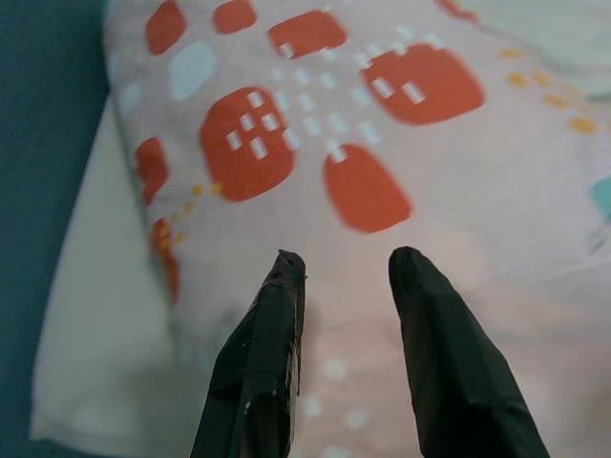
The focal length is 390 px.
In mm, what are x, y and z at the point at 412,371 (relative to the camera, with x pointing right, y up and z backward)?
(23, -32, -86)

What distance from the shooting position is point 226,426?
0.198 ft

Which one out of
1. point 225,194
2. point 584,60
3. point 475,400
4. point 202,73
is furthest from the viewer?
point 584,60

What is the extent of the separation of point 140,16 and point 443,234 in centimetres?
30.7

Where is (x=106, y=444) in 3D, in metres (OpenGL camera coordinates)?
(-0.149, -0.162, -0.287)

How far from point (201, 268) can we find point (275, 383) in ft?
0.528

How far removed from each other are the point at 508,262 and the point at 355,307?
73 mm

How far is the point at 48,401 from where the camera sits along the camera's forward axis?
311 mm

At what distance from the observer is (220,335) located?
0.651ft

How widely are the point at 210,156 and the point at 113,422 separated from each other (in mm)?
217

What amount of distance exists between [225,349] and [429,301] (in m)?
0.042

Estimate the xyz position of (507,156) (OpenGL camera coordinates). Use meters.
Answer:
(0.100, 0.036, -0.195)

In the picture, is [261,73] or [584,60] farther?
[584,60]

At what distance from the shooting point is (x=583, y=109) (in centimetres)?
21.3

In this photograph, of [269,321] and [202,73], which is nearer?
[269,321]

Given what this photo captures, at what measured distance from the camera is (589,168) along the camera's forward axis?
19.1 cm

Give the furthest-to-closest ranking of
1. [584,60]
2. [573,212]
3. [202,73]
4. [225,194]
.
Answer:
[584,60] > [202,73] > [225,194] > [573,212]

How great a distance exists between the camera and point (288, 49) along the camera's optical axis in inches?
9.89

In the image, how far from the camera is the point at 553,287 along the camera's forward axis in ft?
0.568

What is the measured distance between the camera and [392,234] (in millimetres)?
184

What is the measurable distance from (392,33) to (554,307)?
0.177 meters

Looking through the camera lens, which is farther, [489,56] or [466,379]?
[489,56]

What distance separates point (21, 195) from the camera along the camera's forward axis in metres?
0.345
